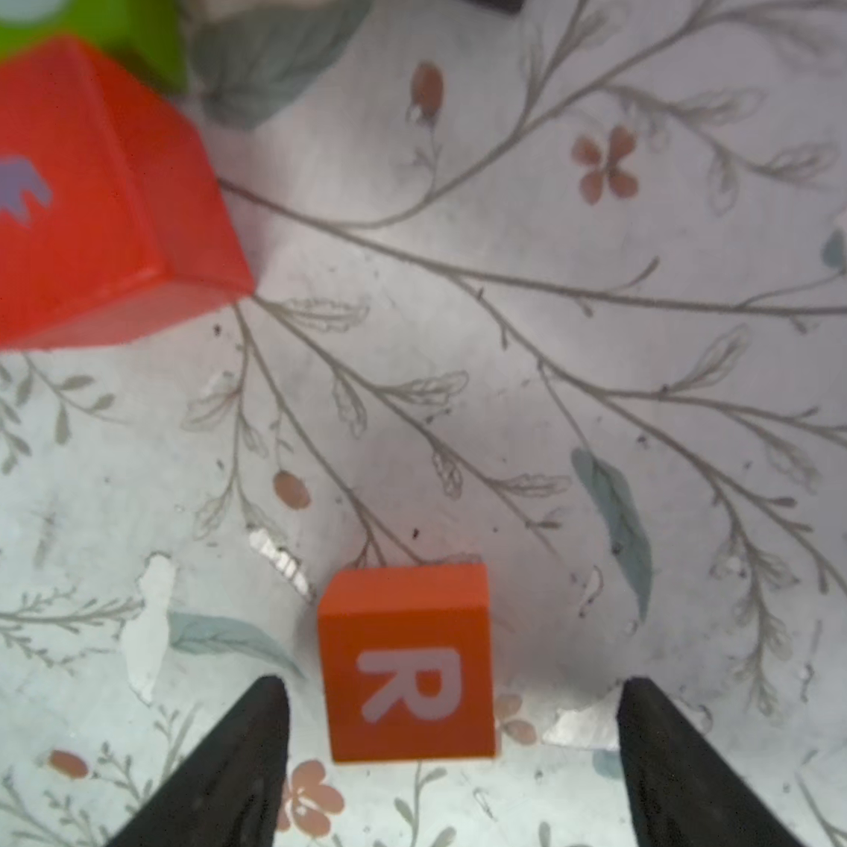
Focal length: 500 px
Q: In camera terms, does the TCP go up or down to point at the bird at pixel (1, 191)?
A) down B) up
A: B
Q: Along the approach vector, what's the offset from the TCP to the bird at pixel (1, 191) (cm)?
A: 0.7cm.
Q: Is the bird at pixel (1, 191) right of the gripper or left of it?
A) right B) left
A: B
